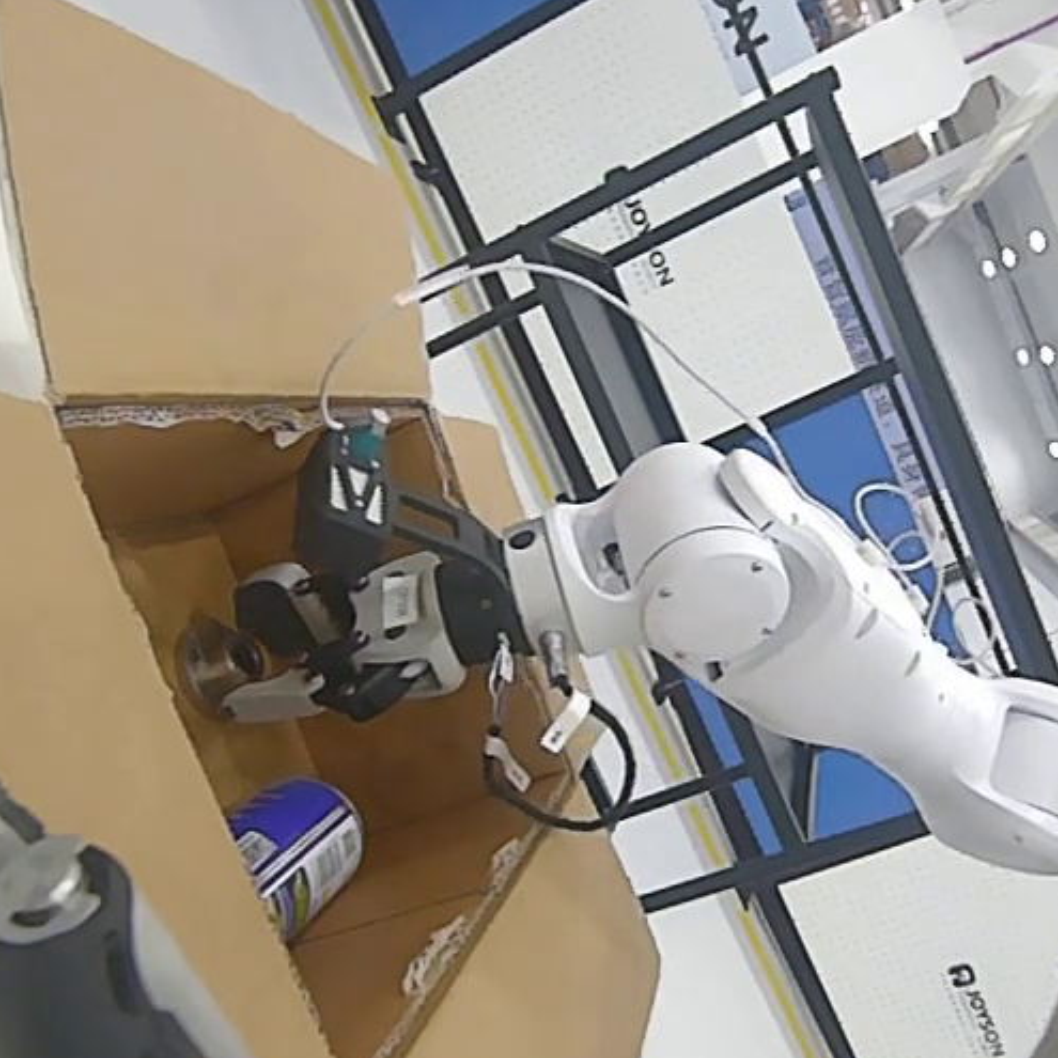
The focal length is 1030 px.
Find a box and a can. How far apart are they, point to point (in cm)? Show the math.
Box: pixel (28, 556), depth ≈ 25.1 cm
Can: pixel (304, 838), depth ≈ 47.9 cm
Difference in the image plane ≈ 12.4 cm
Depth difference = 47.9 - 25.1 = 22.8 cm
Distance = sqrt(difference in the image plane^2 + depth difference^2) = sqrt(12.4^2 + 22.8^2) = 26.0 cm
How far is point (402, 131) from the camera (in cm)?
319.9
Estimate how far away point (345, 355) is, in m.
0.48
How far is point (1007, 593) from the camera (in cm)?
111.9
